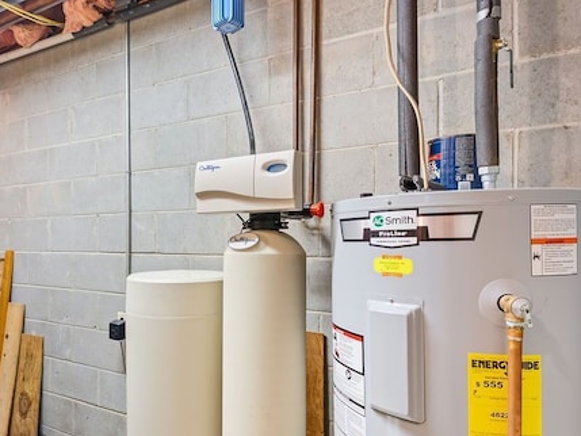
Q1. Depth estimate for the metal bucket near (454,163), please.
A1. 4.7 feet

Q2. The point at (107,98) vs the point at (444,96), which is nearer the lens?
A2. the point at (444,96)

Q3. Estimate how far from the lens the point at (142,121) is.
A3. 8.3 feet

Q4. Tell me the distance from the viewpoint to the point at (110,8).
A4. 8.3 feet

